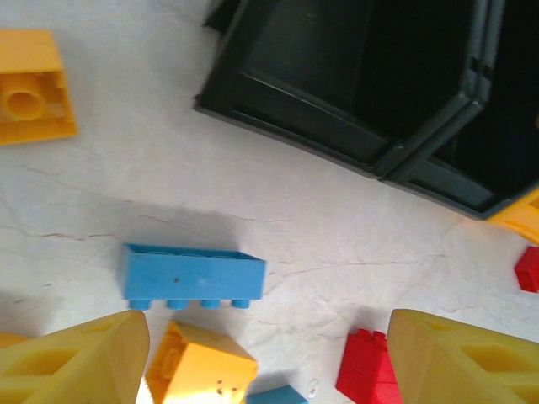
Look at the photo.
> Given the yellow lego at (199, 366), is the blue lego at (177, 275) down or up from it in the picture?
up
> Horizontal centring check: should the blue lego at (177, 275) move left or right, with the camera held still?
right
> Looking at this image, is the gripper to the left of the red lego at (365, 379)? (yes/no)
yes
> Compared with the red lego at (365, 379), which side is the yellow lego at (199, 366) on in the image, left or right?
left
